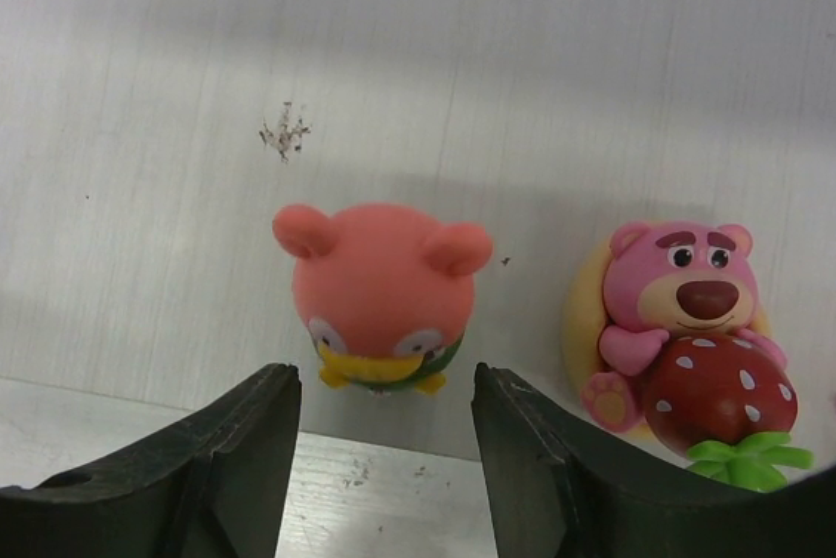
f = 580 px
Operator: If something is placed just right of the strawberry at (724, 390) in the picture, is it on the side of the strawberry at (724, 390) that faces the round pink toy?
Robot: No
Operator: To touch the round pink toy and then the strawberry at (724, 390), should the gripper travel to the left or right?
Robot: Right
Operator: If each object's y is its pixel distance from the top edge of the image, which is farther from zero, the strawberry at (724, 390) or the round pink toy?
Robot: The strawberry
